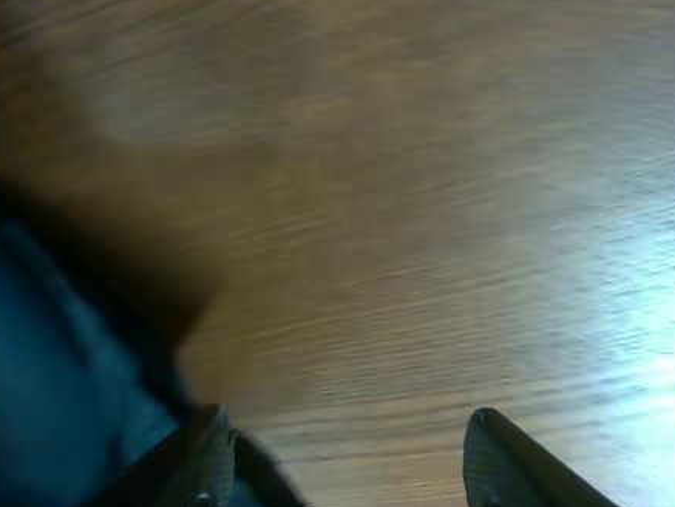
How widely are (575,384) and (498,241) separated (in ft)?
0.206

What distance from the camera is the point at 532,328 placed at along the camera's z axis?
0.169m

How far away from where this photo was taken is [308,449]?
208 millimetres

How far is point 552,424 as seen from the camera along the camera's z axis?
185 millimetres

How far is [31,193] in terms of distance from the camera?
0.174m

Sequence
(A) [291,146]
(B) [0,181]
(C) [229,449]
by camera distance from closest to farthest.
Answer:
(C) [229,449] → (A) [291,146] → (B) [0,181]

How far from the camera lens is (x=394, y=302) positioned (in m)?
0.172

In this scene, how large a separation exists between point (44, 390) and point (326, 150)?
0.402 ft

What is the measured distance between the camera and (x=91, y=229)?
0.177m

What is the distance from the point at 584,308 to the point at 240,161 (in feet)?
0.398

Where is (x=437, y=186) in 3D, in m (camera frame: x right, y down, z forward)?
(0.031, -0.021, 0.152)

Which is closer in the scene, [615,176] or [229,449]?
[229,449]

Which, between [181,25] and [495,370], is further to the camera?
[495,370]

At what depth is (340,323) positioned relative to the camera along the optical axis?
0.587ft

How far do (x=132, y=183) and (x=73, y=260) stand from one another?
0.139 feet

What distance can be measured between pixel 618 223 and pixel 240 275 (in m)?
0.123

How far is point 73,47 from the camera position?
150 millimetres

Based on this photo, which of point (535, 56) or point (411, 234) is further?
point (411, 234)

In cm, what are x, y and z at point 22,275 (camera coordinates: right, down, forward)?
(-10.6, 0.8, 17.0)

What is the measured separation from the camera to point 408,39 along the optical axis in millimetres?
135

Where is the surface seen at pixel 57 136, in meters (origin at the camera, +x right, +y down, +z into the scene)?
(-0.091, -0.038, 0.164)

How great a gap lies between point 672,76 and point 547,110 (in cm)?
3.2

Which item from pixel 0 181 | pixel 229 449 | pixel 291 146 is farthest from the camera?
pixel 0 181
